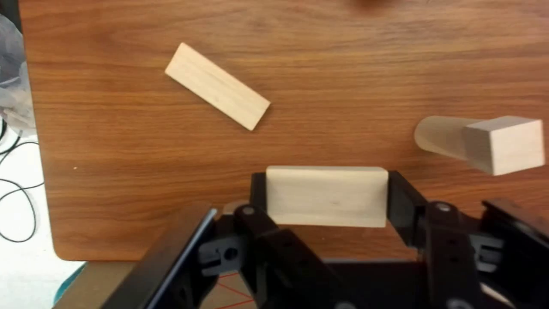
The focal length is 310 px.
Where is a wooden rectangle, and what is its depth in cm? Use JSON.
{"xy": [195, 72], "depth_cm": 26.6}
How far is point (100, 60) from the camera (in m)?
0.286
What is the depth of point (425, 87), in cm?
28.2
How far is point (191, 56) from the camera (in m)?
0.263
